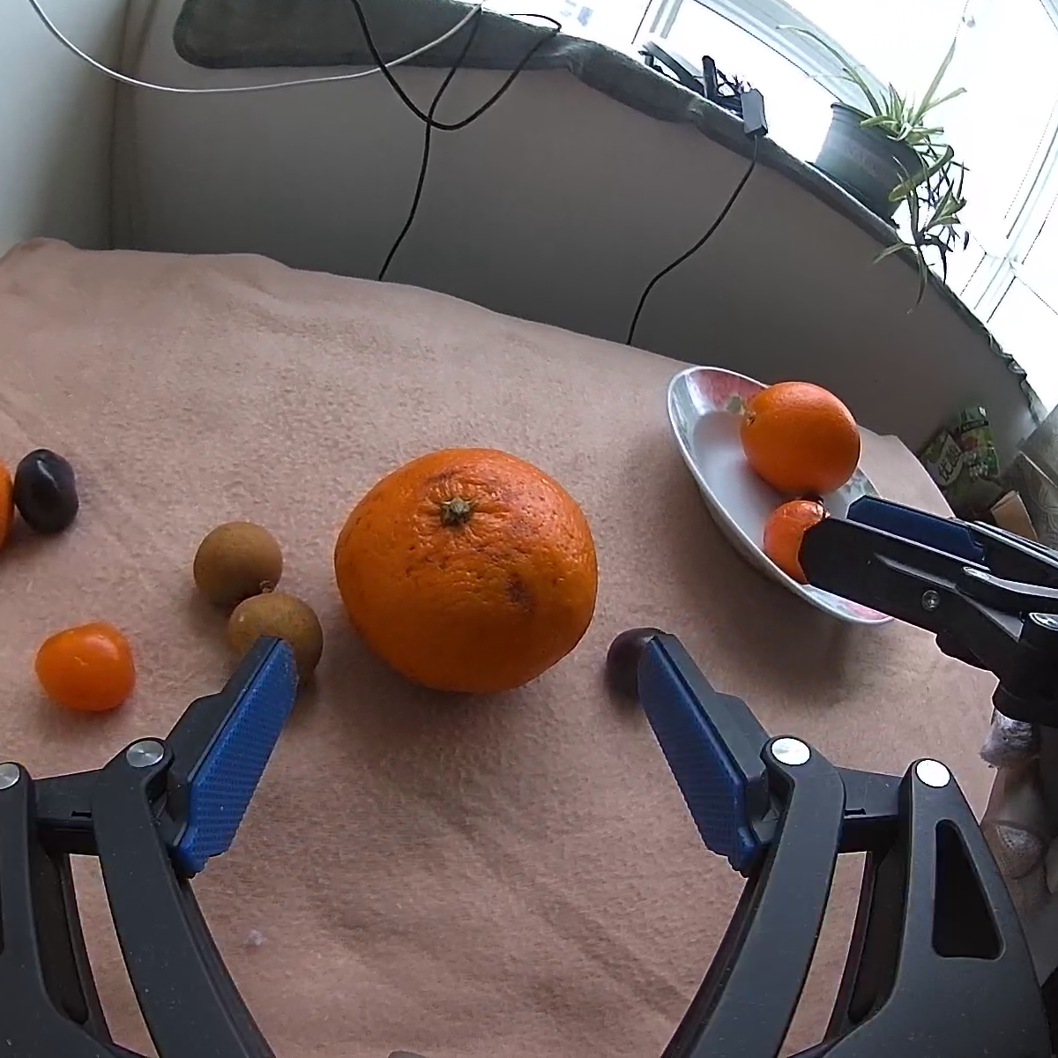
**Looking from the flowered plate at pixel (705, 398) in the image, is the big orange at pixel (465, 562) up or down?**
down

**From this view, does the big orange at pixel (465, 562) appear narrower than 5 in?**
Yes.

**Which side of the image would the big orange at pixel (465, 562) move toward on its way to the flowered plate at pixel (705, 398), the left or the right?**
right

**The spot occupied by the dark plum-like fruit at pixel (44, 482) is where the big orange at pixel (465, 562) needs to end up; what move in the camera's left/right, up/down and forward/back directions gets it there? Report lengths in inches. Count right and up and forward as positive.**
[-5.3, 0.8, 0.4]

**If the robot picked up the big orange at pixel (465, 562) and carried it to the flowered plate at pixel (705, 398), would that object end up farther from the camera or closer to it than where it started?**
farther

